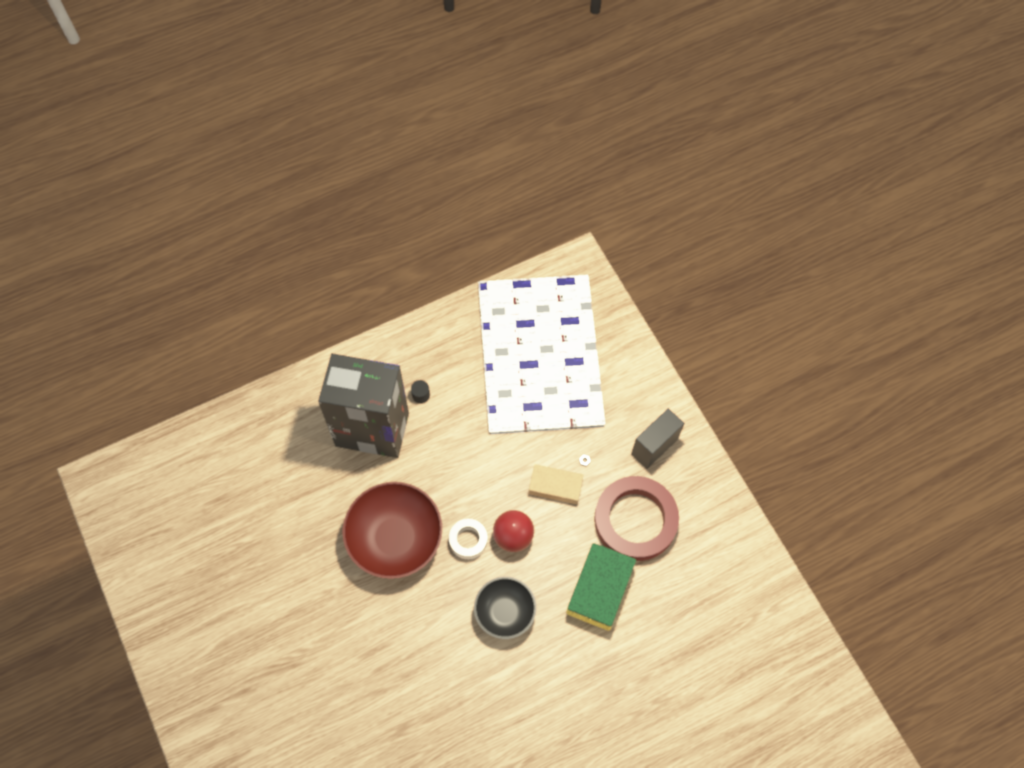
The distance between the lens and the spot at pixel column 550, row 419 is 5 feet.
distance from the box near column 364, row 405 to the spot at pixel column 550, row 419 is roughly 1 foot
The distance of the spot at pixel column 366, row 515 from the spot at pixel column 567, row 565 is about 1 foot.
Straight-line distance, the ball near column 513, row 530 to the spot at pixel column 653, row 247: 4 feet.
